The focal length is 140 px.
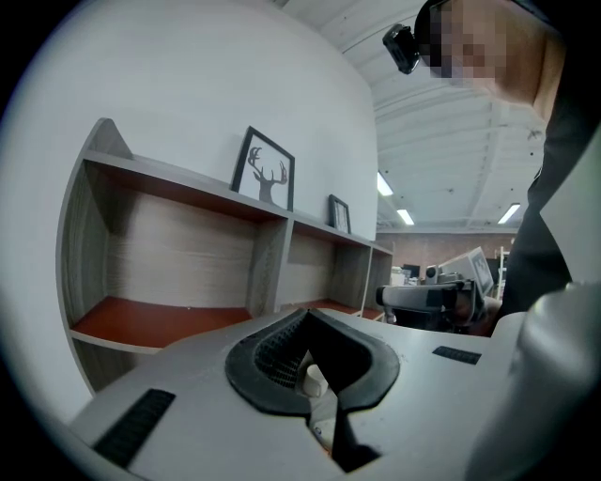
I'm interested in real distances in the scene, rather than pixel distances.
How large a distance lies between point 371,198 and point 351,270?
1.531 ft

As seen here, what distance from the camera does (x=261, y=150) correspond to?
0.29m

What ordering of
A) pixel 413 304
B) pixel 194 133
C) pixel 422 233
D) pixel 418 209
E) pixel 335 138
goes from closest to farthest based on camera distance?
pixel 413 304 → pixel 194 133 → pixel 335 138 → pixel 418 209 → pixel 422 233

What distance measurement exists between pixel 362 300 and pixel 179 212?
51.6cm

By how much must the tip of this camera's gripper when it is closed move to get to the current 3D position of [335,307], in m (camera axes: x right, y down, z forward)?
(0.090, 0.154, 0.297)

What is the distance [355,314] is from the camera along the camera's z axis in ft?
1.24

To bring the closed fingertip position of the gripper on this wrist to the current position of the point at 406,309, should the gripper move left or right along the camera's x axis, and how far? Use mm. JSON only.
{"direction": "right", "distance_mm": 103}

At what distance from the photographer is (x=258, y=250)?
0.29m

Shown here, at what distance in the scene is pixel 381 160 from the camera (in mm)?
2005

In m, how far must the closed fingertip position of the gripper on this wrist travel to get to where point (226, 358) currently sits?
0.08

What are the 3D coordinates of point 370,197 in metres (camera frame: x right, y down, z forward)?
(0.358, -0.230, 0.705)

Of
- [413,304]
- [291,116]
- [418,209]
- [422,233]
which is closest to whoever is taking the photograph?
[413,304]

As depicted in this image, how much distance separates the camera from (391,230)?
4128mm

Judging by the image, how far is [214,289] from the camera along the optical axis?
262 millimetres

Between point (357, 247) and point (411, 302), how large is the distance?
1.107 ft

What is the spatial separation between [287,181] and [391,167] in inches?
103.40

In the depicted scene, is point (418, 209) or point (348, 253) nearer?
point (348, 253)

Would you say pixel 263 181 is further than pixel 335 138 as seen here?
No

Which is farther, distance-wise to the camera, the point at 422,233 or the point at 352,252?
the point at 422,233

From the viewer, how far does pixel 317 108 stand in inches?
17.39

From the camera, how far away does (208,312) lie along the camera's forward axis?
23.5 centimetres

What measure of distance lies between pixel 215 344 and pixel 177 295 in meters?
0.27

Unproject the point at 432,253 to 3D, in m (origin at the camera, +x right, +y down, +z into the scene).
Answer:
(3.825, 0.380, 3.363)

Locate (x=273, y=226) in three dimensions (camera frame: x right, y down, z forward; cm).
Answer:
(-5.5, -2.5, 25.5)

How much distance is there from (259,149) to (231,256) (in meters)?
0.25

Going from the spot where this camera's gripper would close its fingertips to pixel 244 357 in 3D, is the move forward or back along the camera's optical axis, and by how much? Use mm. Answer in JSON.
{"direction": "back", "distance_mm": 64}

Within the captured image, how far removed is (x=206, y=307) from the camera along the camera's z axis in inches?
9.73
